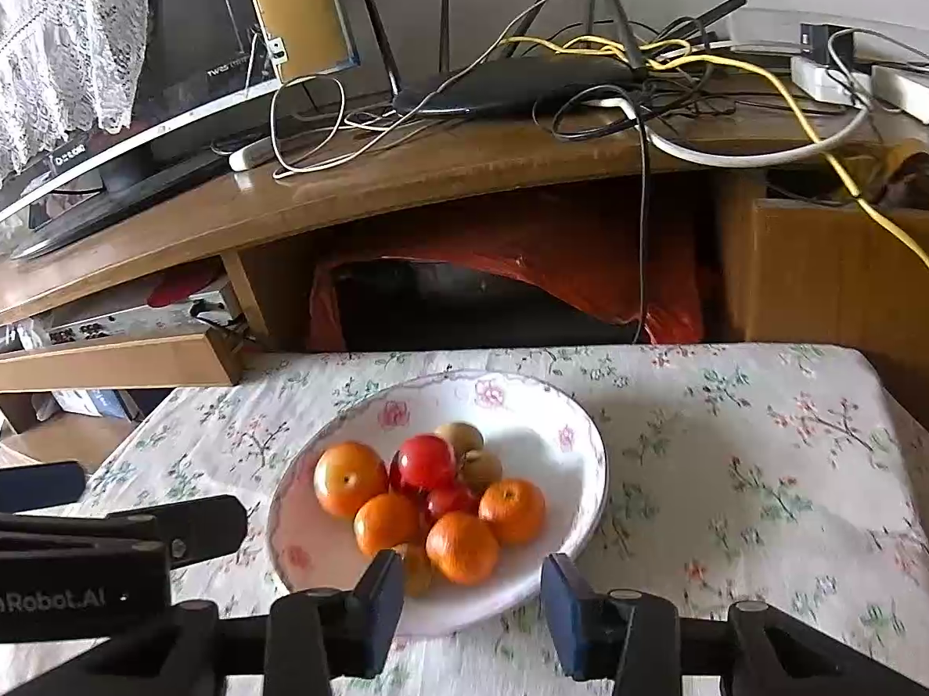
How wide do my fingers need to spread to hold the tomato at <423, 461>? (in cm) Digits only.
2.9
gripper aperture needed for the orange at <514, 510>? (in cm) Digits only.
3.0
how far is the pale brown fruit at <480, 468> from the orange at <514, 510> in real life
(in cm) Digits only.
3.9
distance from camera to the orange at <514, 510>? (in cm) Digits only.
27.3
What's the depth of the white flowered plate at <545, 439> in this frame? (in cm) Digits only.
32.4
